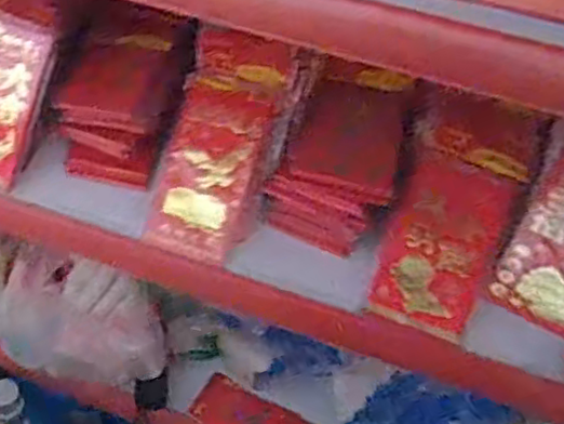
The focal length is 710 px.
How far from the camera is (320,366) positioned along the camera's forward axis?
896 millimetres

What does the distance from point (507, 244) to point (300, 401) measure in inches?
13.31

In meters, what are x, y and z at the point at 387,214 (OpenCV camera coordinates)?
(0.095, 0.004, 0.714)

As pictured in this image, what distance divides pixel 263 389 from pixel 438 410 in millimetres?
210

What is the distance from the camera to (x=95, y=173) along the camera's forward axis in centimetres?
74.0

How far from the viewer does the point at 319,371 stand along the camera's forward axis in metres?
0.899

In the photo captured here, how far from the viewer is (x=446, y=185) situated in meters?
0.726

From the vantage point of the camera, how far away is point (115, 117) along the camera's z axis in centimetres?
73.0

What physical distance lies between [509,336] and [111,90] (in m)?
0.461

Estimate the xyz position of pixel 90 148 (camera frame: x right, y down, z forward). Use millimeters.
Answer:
(-203, -67, 736)

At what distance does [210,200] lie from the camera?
0.704 meters

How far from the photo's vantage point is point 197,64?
2.440 ft

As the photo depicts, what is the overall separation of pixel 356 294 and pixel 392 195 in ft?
0.328

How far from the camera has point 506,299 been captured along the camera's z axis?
2.408 ft

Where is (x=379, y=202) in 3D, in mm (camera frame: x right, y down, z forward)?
(88, -7, 709)

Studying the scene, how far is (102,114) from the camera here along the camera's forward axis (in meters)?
0.732
